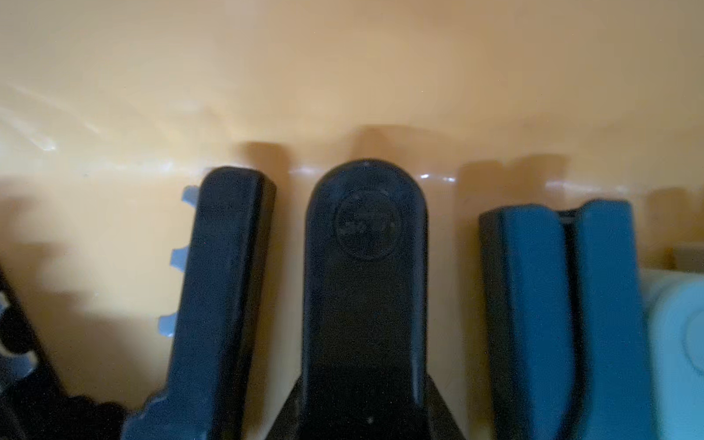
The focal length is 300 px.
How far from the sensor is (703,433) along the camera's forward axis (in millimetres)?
71

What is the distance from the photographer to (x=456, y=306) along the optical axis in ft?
0.32

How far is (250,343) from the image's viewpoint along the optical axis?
0.295ft

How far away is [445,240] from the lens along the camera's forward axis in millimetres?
99

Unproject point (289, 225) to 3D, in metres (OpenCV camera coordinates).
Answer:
(-0.020, 0.002, 0.099)

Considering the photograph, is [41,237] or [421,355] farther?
[41,237]

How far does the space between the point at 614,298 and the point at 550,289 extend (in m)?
0.01

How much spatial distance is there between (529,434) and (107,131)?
145 millimetres

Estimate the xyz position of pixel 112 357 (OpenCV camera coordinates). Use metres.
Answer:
(-0.078, 0.042, 0.101)

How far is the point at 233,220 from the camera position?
8.4 cm

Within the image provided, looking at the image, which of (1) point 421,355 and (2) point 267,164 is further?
(2) point 267,164

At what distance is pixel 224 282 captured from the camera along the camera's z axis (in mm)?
82

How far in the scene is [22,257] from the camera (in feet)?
0.34

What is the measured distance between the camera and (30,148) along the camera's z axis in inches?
3.81

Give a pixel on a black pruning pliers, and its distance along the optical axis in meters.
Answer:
(364,233), 0.069 meters

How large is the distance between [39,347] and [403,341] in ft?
0.38

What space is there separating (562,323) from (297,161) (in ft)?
0.28
